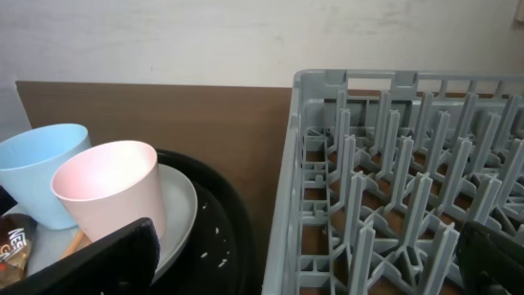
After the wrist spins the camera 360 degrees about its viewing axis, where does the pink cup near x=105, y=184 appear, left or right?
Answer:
Left.
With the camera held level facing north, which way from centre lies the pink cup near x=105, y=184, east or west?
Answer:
West.
